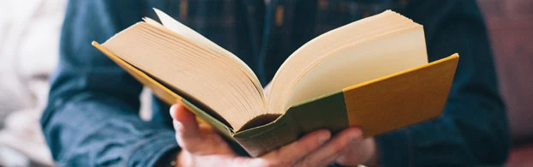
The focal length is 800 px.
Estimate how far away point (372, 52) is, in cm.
60.7
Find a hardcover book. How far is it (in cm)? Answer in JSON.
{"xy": [303, 83], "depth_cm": 60.4}
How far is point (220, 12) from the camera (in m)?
0.86
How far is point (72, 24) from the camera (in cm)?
86.9
